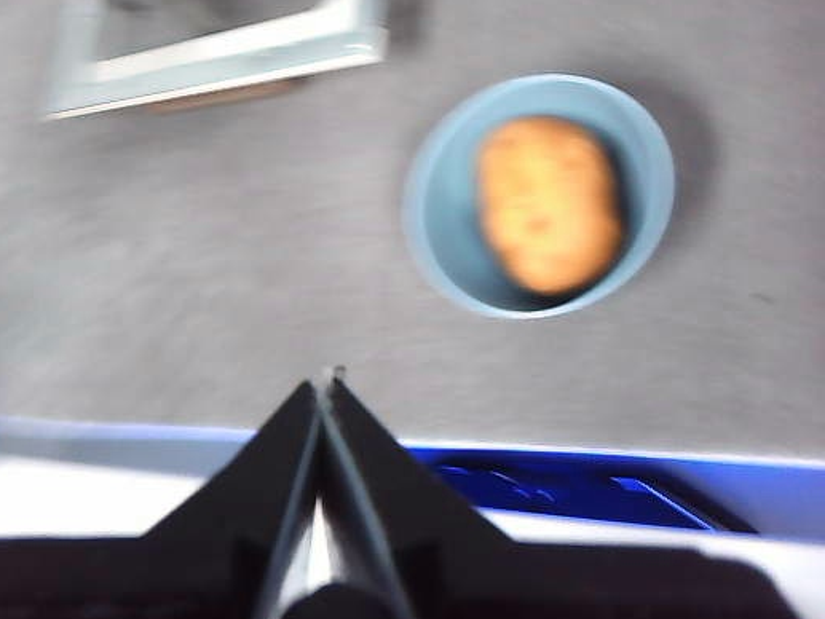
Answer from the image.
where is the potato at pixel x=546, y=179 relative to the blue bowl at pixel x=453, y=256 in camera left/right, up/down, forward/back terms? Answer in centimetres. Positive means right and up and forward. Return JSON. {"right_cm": 3.5, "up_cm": 3.6, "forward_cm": -4.3}
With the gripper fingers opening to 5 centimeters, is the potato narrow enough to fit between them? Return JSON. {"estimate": false}
